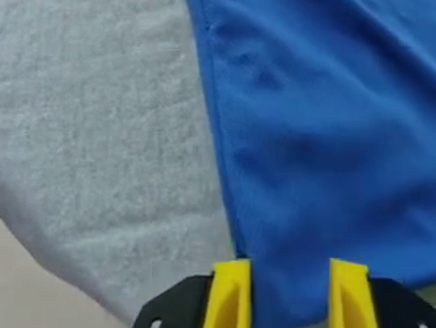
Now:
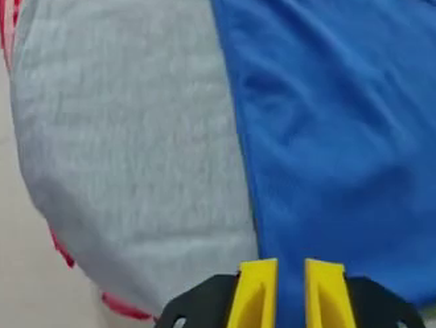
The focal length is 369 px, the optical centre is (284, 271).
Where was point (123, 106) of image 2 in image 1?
[63, 80]
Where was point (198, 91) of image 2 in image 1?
[147, 53]
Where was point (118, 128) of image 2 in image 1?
[57, 106]
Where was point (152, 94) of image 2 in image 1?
[95, 62]
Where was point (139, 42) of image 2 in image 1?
[82, 7]
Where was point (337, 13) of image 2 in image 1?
out of view
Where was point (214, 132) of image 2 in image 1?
[167, 99]
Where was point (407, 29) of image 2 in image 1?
out of view
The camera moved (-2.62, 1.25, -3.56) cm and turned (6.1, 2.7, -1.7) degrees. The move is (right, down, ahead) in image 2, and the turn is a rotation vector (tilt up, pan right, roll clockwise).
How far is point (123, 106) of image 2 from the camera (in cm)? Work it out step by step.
Match in image 1: (63, 80)
Lens distortion: too large to triangulate
Depth by eye ≈ 20.9 cm
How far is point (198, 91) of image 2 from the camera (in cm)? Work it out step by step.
Match in image 1: (147, 53)
Lens distortion: too large to triangulate
Depth by eye ≈ 23.0 cm
